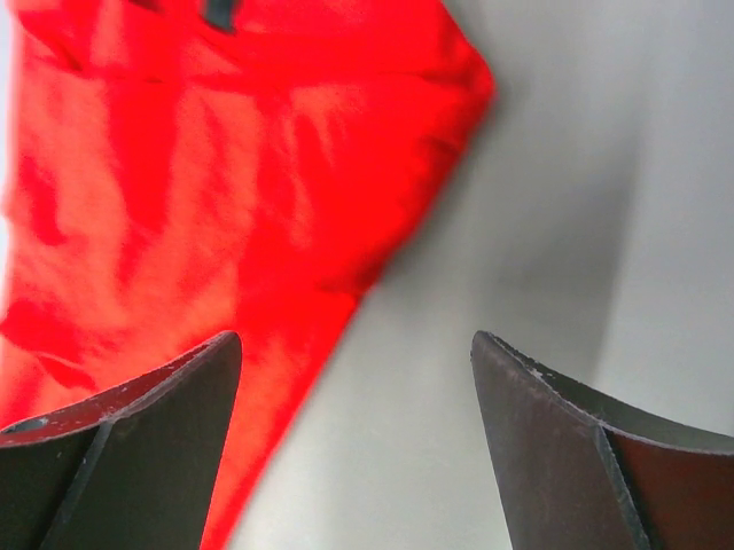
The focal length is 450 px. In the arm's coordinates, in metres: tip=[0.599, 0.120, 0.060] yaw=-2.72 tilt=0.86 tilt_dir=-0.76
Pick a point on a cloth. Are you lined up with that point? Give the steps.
Cloth: pixel (231, 177)
Where the gripper would land if it went straight down: (389, 322)
Error right in the image ≈ -0.072 m
Error up in the image ≈ 0.060 m
Image right, in the arm's axes = (cos(yaw), sin(yaw)) = (cos(-2.72), sin(-2.72)) = (-0.912, -0.409)
Image up, in the arm's axes = (-sin(yaw), cos(yaw)) = (0.409, -0.912)
Move = error right * image right + error up * image up = -0.072 * (-0.912, -0.409) + 0.060 * (0.409, -0.912) = (0.090, -0.025) m
Target = tip + move = (0.599, 0.120) + (0.090, -0.025) = (0.689, 0.095) m
Length of the move = sqrt(0.090^2 + (-0.025)^2) = 0.093 m
Lined up (within 0.02 m)? 0.093 >= 0.02, so no
